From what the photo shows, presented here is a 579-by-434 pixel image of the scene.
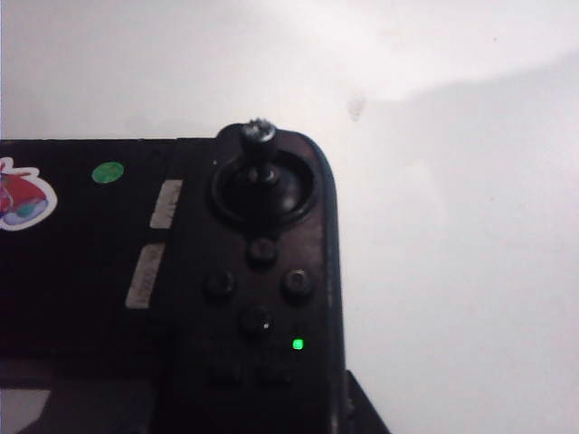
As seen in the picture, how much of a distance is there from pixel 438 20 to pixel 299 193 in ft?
0.547

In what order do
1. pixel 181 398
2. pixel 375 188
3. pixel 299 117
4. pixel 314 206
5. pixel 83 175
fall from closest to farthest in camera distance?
pixel 181 398
pixel 314 206
pixel 83 175
pixel 375 188
pixel 299 117

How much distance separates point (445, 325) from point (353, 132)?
0.286 ft

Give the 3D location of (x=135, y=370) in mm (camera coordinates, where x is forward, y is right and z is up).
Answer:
(94, -36, -35)

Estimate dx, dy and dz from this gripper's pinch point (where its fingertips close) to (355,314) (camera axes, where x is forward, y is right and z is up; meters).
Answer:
(0.040, 0.029, 0.005)

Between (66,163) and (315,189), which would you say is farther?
(66,163)

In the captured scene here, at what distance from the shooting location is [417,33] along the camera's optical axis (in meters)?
0.213

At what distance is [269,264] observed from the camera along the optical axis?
92 millimetres

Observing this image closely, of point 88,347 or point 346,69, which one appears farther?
point 346,69

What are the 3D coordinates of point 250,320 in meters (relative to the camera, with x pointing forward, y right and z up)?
(0.083, -0.009, -0.021)

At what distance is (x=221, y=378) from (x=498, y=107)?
0.169 meters

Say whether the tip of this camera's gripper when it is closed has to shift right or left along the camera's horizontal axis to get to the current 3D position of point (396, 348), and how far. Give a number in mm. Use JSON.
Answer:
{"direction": "right", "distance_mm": 41}

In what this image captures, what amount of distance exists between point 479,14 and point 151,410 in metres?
0.237

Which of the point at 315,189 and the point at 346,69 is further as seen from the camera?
the point at 346,69

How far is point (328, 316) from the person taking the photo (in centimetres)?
8.4

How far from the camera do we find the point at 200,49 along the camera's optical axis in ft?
0.683

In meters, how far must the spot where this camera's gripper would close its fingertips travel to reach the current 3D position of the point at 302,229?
0.036

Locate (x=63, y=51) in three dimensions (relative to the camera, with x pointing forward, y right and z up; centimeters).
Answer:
(20.8, -11.6, 8.3)

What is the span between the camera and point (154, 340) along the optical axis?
0.295 feet

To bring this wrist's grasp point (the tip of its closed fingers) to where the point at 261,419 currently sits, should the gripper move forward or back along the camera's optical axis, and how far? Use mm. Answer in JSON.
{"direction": "back", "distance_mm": 23}

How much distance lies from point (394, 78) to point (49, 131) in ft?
0.516

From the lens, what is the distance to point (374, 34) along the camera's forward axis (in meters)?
0.213

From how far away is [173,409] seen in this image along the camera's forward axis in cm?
7.6

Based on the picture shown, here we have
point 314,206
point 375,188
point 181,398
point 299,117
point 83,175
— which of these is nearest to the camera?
point 181,398

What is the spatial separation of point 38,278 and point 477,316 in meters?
0.130

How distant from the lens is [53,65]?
0.663 feet

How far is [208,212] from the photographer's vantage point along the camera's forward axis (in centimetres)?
10.3
